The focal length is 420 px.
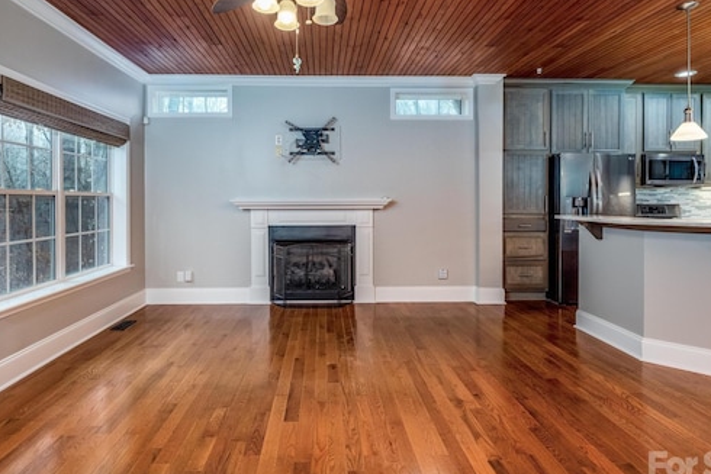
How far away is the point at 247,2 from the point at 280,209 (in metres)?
2.80

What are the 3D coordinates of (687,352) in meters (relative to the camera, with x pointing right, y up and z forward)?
(2.35, -0.82, 3.16)

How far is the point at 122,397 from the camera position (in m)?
2.56

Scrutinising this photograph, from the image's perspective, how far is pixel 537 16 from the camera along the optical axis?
3.40 m

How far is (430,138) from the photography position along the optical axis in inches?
204

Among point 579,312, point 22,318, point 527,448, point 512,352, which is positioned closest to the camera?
point 527,448

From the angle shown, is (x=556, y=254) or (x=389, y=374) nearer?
(x=389, y=374)

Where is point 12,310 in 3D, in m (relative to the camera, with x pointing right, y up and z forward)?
(-2.30, -0.49, 2.72)

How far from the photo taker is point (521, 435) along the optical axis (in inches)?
88.5

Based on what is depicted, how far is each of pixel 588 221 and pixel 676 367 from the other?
1.23m

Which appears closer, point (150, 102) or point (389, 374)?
point (389, 374)

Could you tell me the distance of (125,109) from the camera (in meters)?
4.34

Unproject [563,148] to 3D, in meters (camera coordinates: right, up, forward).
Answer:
(2.51, 1.08, 5.23)

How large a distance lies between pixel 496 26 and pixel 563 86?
2.10 metres

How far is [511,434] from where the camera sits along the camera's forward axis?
2.26 meters

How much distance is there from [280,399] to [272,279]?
2.49 m

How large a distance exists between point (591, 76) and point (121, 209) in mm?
5538

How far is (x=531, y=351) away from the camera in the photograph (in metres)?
3.53

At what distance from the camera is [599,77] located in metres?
5.11

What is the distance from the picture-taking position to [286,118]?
501 cm

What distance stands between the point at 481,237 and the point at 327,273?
6.21ft

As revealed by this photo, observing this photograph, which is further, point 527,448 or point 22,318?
point 22,318

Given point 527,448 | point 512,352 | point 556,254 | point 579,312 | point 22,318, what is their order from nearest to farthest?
point 527,448
point 22,318
point 512,352
point 579,312
point 556,254
